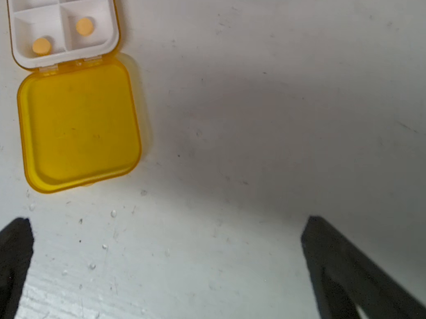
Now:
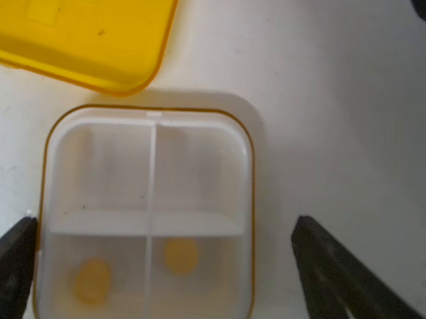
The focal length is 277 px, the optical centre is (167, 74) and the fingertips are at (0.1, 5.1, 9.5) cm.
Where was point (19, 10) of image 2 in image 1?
out of view
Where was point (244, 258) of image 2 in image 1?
[109, 6]
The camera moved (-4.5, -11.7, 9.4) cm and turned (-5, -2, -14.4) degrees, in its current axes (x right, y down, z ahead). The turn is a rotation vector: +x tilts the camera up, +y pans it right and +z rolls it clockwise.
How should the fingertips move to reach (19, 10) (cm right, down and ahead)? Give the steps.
Match in image 1: out of view, so can't triangulate
Depth ≈ 10.5 cm
Right of the camera = (x − centre x) × depth ÷ focal length = (19 − 167) × 10.5 ÷ 277 = -5.6 cm
Down from the camera = (y − centre y) × depth ÷ focal length = (10 − 74) × 10.5 ÷ 277 = -2.4 cm
Offset = (right, down, depth) − fingertips = (-5.6, -2.4, 10.5) − (0.1, 5.1, 9.5) = (-5.7, -7.5, 1.0) cm
If I closed now, would that point be between the fingertips? no
